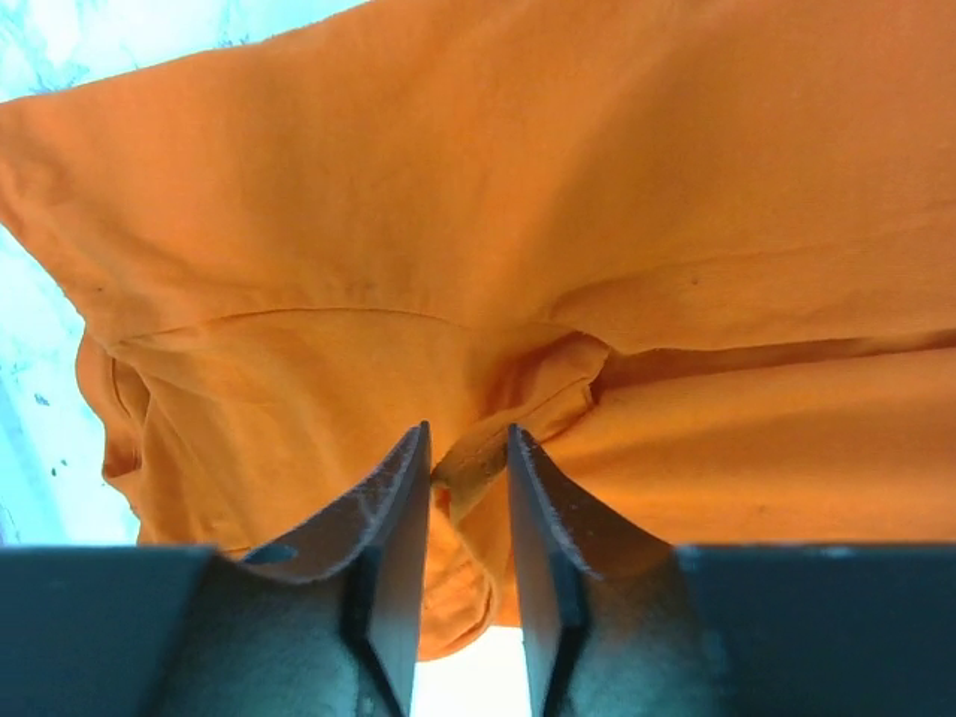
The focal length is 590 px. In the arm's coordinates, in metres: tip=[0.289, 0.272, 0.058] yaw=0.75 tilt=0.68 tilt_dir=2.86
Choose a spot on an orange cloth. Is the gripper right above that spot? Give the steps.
Orange cloth: at (649, 232)
Going straight down, the gripper lands at: (491, 417)
Error right in the picture ≈ 0.036 m
Error up in the picture ≈ 0.051 m
Picture right, in the arm's axes = (cos(yaw), sin(yaw)) = (cos(0.75), sin(0.75)) = (0.732, 0.682)
Picture up, in the arm's axes = (-sin(yaw), cos(yaw)) = (-0.682, 0.732)
Move = error right × picture right + error up × picture up = 0.036 × (0.732, 0.682) + 0.051 × (-0.682, 0.732) = (-0.008, 0.062) m
New position = tip + move = (0.289, 0.272) + (-0.008, 0.062) = (0.281, 0.334) m
Distance to move = √((-0.008)² + 0.062²) = 0.063 m
Lined up (within 0.02 m)? 0.063 ≥ 0.02, so no
